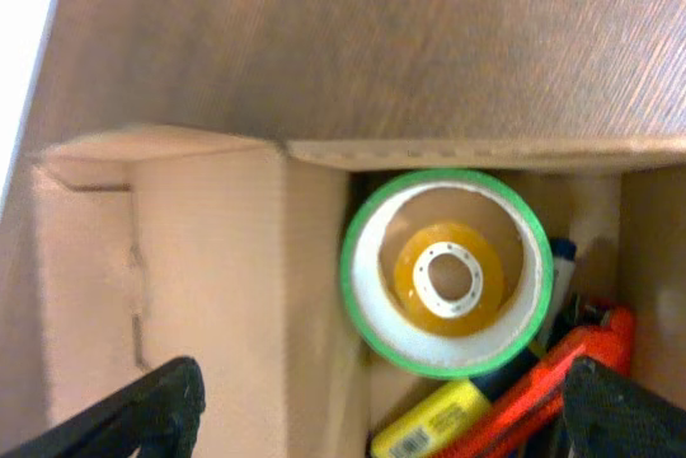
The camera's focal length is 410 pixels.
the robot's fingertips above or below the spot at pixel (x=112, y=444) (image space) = above
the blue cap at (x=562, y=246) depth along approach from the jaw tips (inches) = 4.3
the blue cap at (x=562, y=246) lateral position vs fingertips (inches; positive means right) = +3.4
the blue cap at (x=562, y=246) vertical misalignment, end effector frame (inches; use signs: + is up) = -1.0
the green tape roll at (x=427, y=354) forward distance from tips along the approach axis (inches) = 2.9
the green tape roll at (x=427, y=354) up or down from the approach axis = down
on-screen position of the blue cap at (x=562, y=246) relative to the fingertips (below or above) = above
